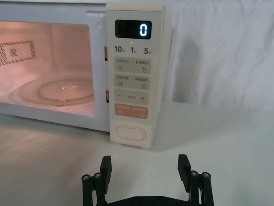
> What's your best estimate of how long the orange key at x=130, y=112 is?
~5.9cm
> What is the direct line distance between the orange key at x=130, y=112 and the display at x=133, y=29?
~13.3cm
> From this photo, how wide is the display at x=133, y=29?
~2.4cm
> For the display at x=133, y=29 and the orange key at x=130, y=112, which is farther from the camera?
the orange key
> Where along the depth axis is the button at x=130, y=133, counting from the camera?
~31.4cm
